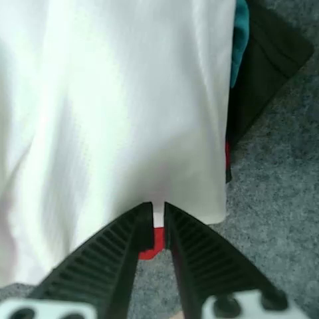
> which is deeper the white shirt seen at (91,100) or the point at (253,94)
The point at (253,94)
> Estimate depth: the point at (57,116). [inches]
3.6 inches
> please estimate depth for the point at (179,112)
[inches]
3.8 inches
